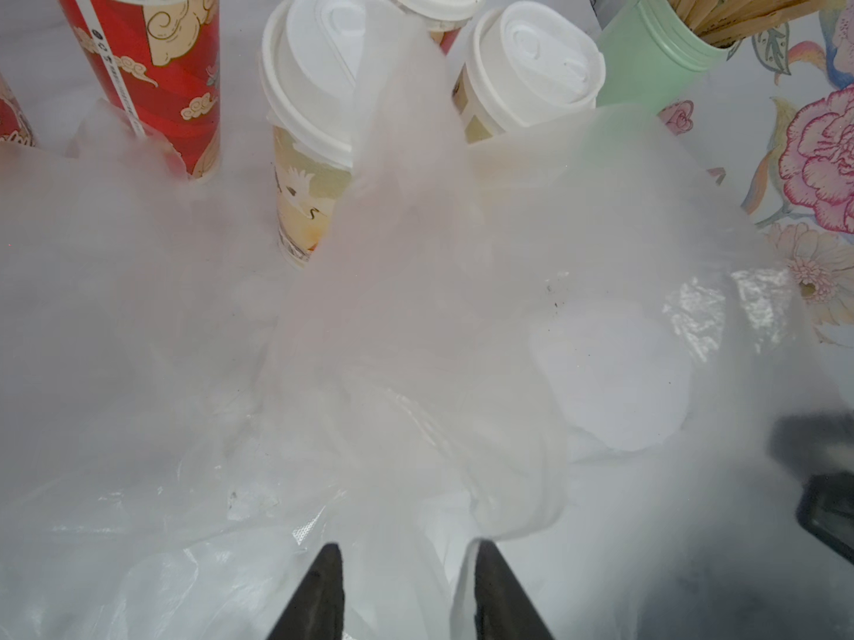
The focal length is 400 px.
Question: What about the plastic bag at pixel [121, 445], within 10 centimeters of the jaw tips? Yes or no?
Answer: no

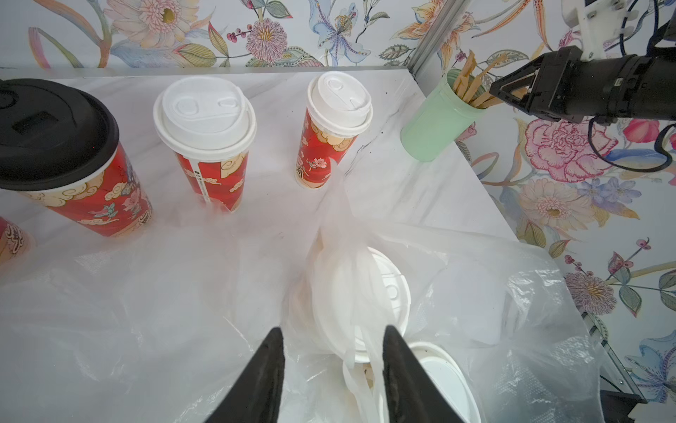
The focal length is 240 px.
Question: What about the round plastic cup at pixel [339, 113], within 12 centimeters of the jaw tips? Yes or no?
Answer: no

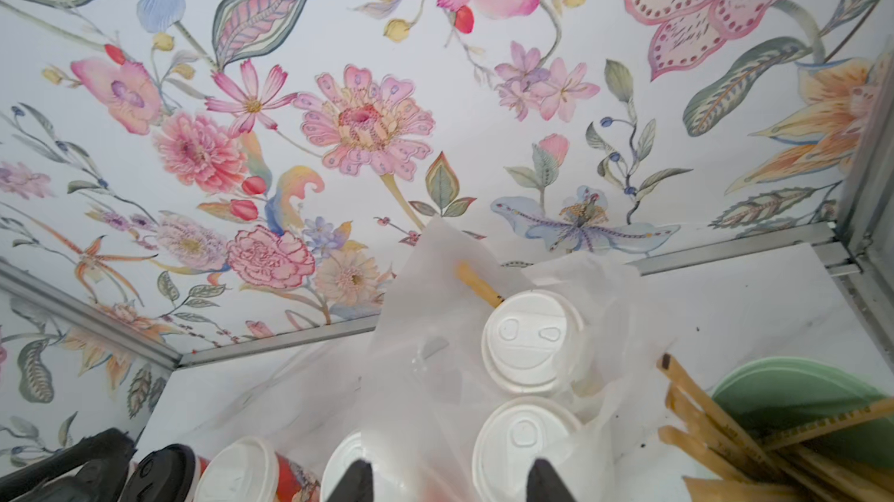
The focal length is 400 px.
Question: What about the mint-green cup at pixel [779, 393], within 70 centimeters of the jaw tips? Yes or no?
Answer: yes

